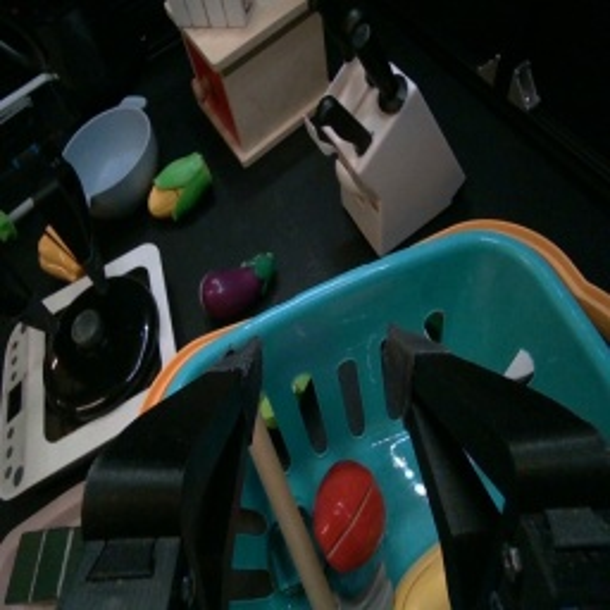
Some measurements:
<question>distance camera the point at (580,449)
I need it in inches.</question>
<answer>approx. 2.9 in</answer>
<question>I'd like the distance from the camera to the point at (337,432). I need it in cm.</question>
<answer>approx. 29.3 cm</answer>
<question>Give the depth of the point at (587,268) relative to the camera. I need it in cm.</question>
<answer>approx. 33.5 cm</answer>
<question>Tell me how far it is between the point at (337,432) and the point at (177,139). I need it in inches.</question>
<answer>approx. 15.8 in</answer>
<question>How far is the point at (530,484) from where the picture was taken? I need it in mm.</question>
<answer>approx. 71 mm</answer>
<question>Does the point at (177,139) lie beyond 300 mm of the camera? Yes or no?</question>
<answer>yes</answer>
